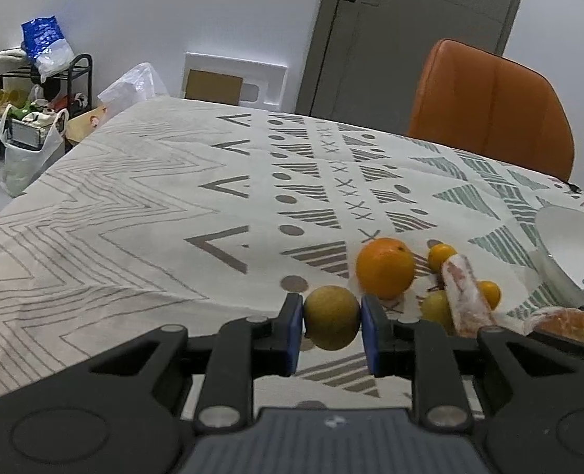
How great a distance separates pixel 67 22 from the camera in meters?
1.403

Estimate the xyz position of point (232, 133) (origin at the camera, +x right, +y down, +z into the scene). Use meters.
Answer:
(-0.070, -0.116, 0.429)

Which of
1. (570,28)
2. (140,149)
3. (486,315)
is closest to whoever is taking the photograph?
(486,315)

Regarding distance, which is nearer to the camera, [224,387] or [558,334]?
[224,387]

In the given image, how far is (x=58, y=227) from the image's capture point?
244 mm

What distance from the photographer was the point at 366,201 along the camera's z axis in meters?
0.349

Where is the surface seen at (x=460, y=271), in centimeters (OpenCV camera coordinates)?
(10.7, 2.3, 23.1)

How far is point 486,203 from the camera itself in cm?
40.2

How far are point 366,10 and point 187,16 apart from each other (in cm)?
77.8

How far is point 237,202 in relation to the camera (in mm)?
313

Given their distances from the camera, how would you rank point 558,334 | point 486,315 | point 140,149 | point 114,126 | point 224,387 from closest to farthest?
point 224,387
point 558,334
point 486,315
point 140,149
point 114,126

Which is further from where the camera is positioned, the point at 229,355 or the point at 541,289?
the point at 541,289

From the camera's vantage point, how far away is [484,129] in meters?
0.784

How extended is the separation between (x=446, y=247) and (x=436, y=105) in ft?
1.642

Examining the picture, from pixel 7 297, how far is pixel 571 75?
1.599m

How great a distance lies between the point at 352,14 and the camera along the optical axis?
1446 mm

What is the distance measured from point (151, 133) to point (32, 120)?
134.2cm

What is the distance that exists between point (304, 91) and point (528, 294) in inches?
60.82

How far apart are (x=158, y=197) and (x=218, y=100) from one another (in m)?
1.449

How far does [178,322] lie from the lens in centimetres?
21.0

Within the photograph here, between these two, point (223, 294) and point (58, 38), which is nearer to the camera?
point (223, 294)

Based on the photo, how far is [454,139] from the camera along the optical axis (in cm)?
73.8

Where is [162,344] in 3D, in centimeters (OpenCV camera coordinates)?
(-3.3, 2.7, 9.1)
